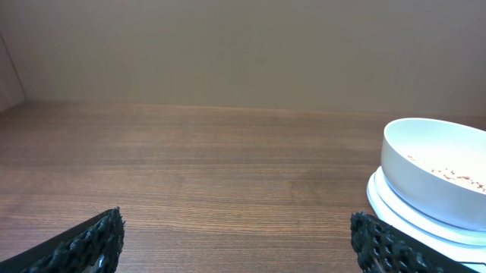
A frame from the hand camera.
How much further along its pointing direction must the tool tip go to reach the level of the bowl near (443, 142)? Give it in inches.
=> 9.5 in
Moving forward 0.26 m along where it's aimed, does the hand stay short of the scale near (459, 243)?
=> nope
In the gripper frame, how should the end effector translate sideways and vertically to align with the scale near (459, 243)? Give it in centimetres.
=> 22.8 cm right / 14.2 cm down
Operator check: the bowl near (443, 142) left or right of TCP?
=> right
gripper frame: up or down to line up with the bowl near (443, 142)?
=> down
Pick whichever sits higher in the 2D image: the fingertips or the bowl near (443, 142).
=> the bowl near (443, 142)
